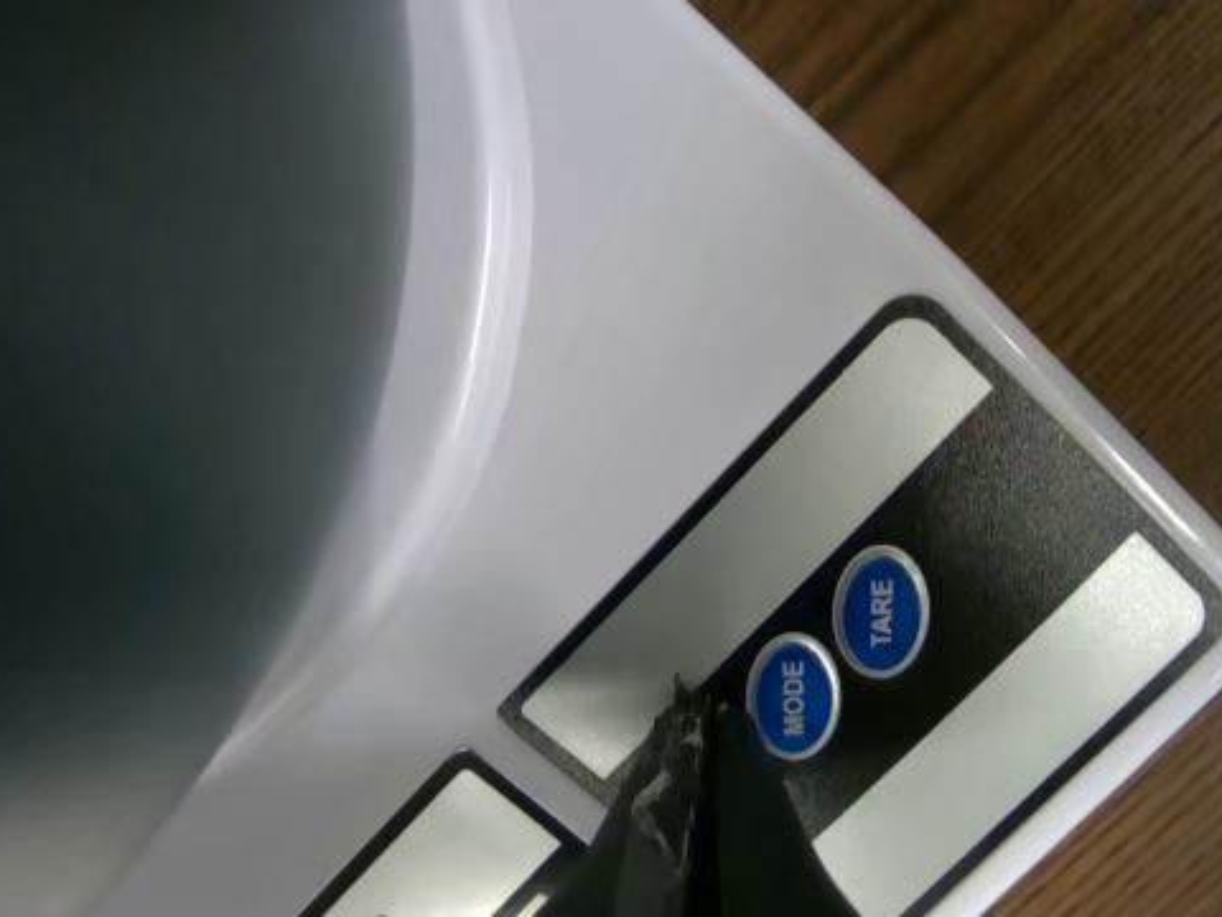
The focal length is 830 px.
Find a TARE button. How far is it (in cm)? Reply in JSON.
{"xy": [882, 597], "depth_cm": 9.5}
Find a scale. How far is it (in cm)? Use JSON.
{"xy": [747, 472], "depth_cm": 9.3}
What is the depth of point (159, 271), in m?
0.096
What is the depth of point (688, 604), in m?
0.095
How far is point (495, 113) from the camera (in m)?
0.092
